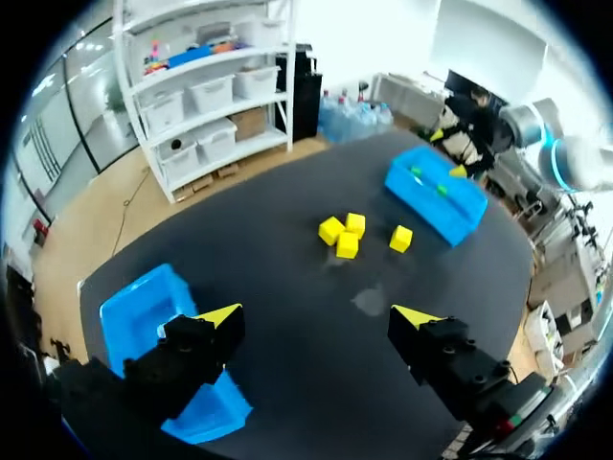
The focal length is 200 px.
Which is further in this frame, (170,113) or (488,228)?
(170,113)

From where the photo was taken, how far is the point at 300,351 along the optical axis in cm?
24.0

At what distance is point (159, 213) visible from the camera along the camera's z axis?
3.952ft

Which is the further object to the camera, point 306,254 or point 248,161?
point 248,161

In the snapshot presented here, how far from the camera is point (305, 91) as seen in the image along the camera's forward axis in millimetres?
1385

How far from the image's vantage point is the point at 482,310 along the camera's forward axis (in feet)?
0.929

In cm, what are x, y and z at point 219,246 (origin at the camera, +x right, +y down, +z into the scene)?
(-16.4, 2.1, 31.7)

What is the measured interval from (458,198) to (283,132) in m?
1.625

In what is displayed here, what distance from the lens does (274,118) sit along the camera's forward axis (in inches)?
65.39

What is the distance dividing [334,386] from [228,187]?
417 millimetres

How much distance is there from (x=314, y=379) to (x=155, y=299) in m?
0.270

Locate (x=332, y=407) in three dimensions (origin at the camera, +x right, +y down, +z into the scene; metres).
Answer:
(0.023, 0.232, 0.196)

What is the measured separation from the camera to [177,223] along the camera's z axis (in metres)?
0.333

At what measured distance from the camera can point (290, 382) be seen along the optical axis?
213 millimetres

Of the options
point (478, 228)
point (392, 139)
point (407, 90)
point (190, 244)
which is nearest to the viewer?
point (190, 244)

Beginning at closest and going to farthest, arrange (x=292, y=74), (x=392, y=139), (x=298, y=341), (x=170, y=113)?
1. (x=298, y=341)
2. (x=392, y=139)
3. (x=170, y=113)
4. (x=292, y=74)

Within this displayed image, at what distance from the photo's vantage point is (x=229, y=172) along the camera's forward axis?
1454 millimetres

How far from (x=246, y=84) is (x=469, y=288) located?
60.00 inches

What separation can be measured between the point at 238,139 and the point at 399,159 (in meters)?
1.478

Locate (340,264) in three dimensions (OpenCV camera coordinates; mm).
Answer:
(40, 48, 323)

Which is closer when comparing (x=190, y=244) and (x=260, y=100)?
(x=190, y=244)

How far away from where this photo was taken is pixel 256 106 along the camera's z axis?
1307 millimetres

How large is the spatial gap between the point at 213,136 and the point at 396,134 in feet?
3.853
